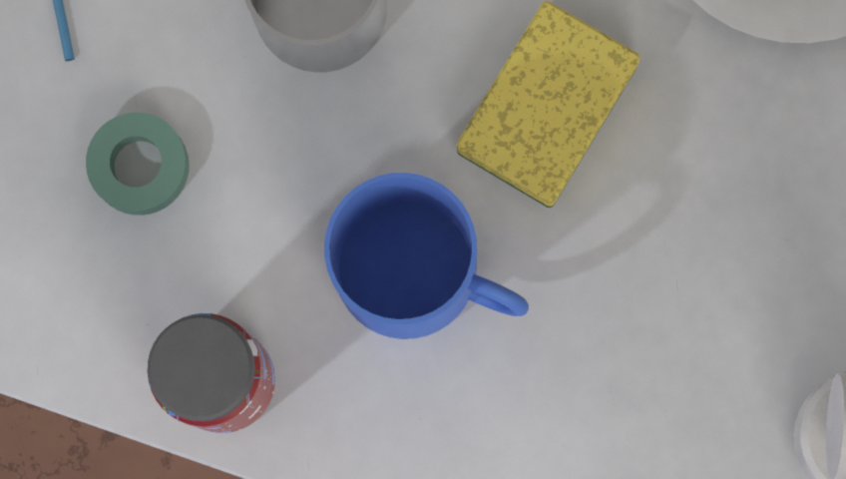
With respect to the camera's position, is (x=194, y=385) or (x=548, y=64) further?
(x=548, y=64)

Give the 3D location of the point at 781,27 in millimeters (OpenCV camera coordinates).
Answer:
(222, -131, 1372)

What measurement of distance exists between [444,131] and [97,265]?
0.231m

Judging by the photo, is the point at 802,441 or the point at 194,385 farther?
the point at 802,441

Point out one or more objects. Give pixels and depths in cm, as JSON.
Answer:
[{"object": "jar", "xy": [211, 373], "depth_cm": 124.2}]

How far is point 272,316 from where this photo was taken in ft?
4.492

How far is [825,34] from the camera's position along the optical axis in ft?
4.492

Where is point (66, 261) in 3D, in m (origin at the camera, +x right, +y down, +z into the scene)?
(-0.221, 0.014, 1.376)

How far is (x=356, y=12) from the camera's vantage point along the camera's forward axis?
138.8 centimetres

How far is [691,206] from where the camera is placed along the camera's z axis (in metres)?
1.373

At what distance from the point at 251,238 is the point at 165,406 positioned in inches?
6.62

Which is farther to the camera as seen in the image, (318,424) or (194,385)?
(318,424)

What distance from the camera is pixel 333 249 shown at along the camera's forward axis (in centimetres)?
130.8

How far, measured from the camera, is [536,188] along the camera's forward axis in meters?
1.348

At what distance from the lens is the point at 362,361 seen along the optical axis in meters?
1.365

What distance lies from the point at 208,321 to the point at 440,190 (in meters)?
0.154

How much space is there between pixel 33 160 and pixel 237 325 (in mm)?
208

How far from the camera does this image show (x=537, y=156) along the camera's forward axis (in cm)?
135.0
